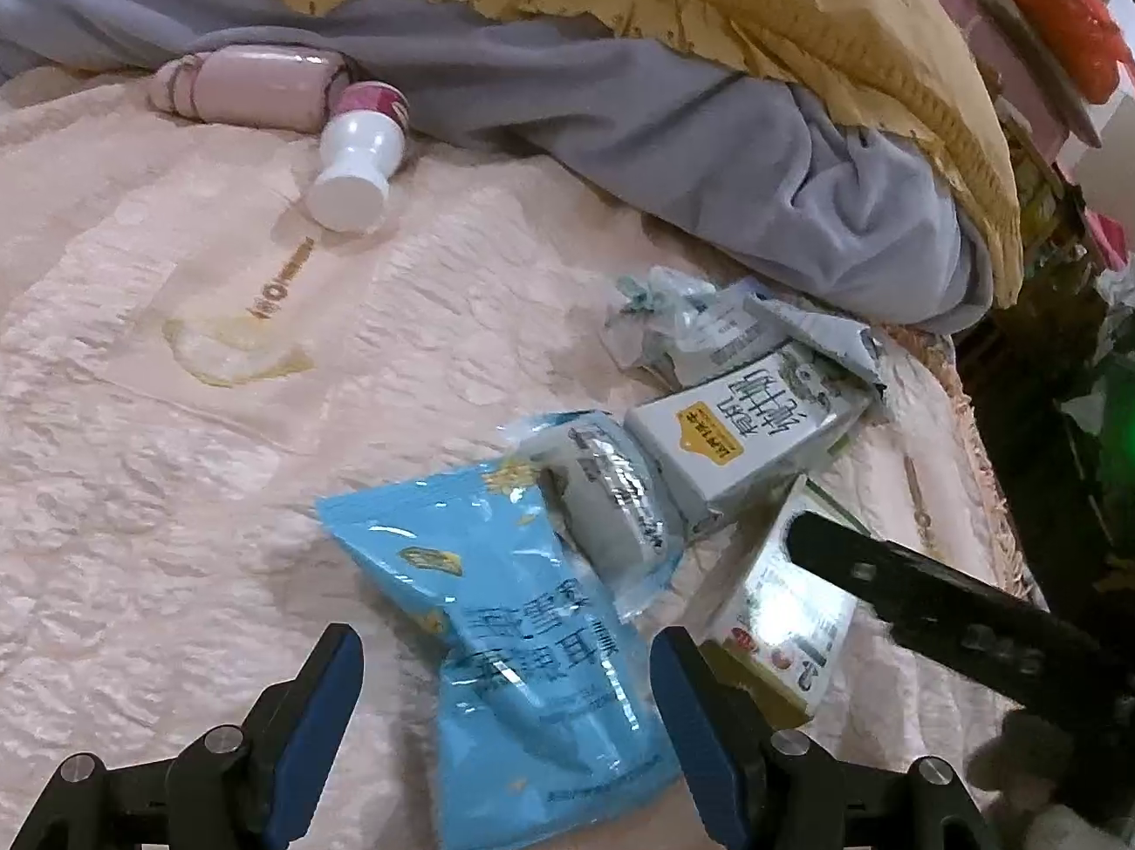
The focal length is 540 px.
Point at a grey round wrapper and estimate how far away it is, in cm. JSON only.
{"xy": [614, 495], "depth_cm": 17.5}
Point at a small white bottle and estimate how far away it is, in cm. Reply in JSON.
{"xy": [357, 155], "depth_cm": 22.5}
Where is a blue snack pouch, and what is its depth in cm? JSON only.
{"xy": [513, 635], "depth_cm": 14.4}
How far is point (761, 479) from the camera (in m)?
0.192
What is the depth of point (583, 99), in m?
0.252
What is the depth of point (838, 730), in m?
0.176
